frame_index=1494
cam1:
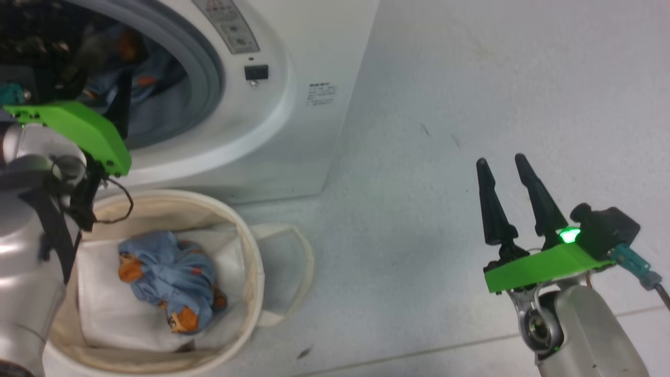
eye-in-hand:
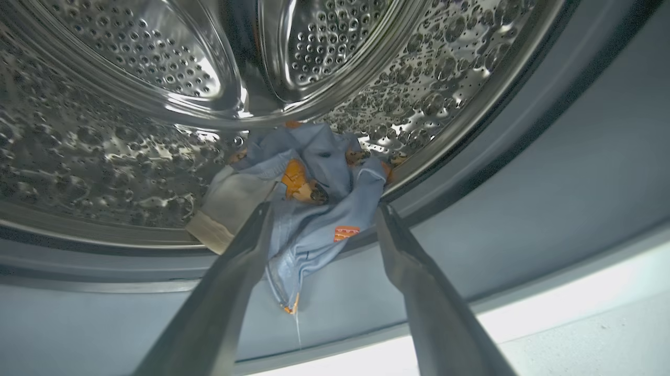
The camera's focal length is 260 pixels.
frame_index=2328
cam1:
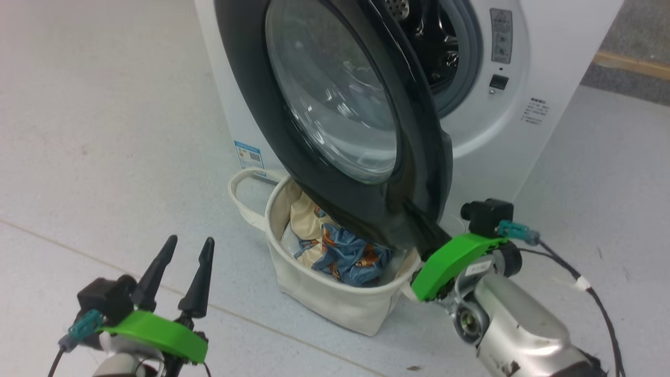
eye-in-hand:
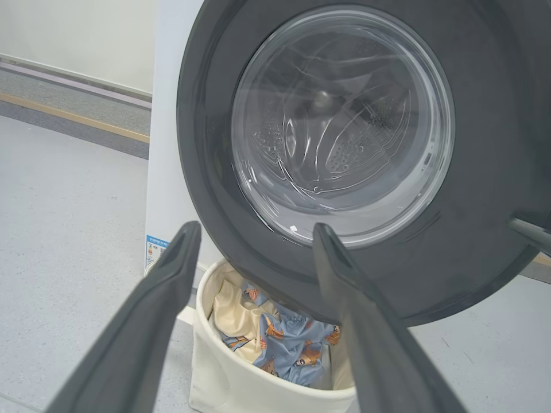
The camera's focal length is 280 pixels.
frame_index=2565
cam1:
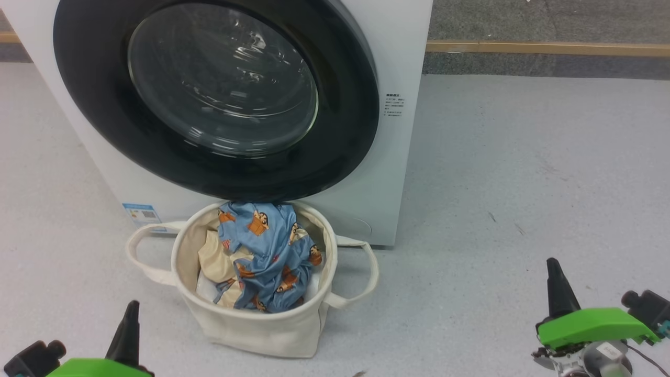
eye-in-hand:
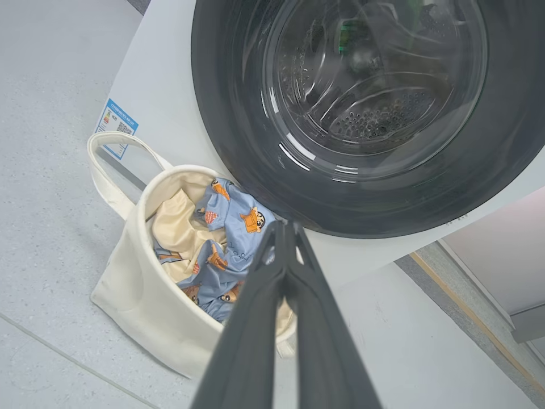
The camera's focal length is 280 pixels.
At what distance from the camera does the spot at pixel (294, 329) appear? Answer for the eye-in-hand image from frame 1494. 6.6 inches
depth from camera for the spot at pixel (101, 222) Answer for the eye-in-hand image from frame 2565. 21.9 inches
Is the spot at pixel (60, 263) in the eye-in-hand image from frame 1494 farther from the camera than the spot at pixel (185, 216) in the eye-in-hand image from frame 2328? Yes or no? No
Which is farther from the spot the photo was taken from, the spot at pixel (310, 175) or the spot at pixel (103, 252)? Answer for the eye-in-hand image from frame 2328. The spot at pixel (103, 252)
